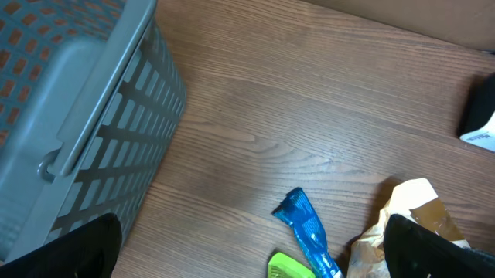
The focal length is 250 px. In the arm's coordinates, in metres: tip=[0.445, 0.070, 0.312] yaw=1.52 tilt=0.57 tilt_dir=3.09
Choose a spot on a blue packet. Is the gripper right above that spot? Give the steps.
Blue packet: pixel (295, 211)
Where the gripper would land: (246, 183)
Gap right in the image ≈ 0.073 m
Gap up in the image ≈ -0.040 m
Image right, in the arm's axes = (cos(yaw), sin(yaw)) = (cos(1.52), sin(1.52)) = (0.051, 0.999)
Image up, in the arm's axes = (-sin(yaw), cos(yaw)) = (-0.999, 0.051)
Move = gap right * image right + gap up * image up = 0.073 * (0.051, 0.999) + (-0.040) * (-0.999, 0.051) = (0.044, 0.071) m
Target = tip + move = (0.445, 0.070) + (0.044, 0.071) = (0.489, 0.141) m
Distance to move = sqrt(0.044^2 + 0.071^2) = 0.084 m
Lined up (within 0.02 m)? 0.084 >= 0.02, so no
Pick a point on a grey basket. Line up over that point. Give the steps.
Grey basket: pixel (93, 92)
Where the gripper would land: (246, 183)
Gap right in the image ≈ -0.088 m
Gap up in the image ≈ 0.067 m
Image right, in the arm's axes = (cos(yaw), sin(yaw)) = (cos(1.52), sin(1.52)) = (0.051, 0.999)
Image up, in the arm's axes = (-sin(yaw), cos(yaw)) = (-0.999, 0.051)
Move = gap right * image right + gap up * image up = -0.088 * (0.051, 0.999) + 0.067 * (-0.999, 0.051) = (-0.071, -0.084) m
Target = tip + move = (0.445, 0.070) + (-0.071, -0.084) = (0.374, -0.014) m
Distance to move = sqrt((-0.071)^2 + (-0.084)^2) = 0.110 m
Lined up to begin with (within 0.02 m)? 0.110 >= 0.02, so no
